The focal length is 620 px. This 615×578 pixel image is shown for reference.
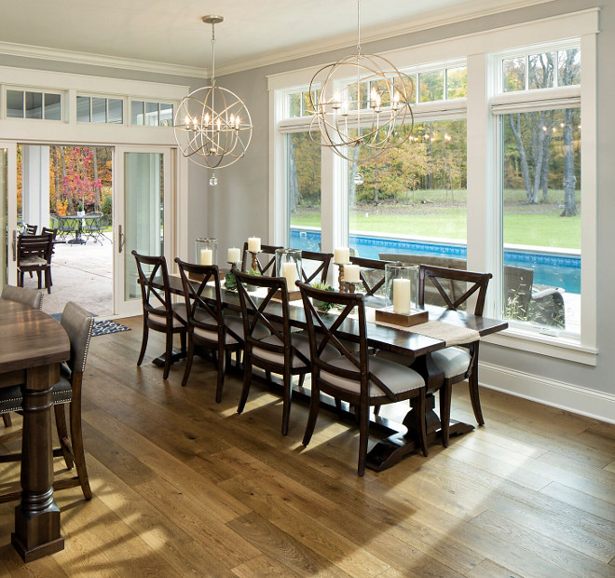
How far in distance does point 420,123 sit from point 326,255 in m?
1.36

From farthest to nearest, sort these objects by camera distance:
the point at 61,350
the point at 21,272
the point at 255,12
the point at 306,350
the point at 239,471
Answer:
1. the point at 21,272
2. the point at 255,12
3. the point at 306,350
4. the point at 239,471
5. the point at 61,350

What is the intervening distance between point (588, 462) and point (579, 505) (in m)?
0.52

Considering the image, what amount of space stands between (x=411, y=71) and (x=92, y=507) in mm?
4043

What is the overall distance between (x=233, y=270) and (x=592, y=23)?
108 inches

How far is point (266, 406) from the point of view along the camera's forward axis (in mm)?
4211

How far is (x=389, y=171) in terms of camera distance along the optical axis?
5.45 meters

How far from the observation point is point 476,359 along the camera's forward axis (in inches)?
145

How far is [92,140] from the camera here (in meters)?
6.52

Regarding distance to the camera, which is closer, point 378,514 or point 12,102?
point 378,514

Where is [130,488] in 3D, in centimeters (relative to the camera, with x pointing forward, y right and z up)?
(305, -87, -99)

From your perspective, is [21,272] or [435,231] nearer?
[435,231]

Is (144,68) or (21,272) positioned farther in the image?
(21,272)

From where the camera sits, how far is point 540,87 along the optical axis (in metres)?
4.27

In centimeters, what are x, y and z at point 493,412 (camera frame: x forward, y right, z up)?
(410, 124, -82)

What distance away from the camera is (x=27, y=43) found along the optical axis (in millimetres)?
5824

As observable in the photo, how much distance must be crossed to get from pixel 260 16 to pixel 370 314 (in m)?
2.63

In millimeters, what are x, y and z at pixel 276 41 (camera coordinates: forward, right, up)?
(5703, -289, 2294)

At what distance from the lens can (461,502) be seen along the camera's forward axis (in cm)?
291

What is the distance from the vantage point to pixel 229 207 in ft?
23.4

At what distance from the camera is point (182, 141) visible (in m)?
7.10

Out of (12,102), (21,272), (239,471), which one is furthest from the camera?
(21,272)

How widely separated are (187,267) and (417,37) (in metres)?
2.62
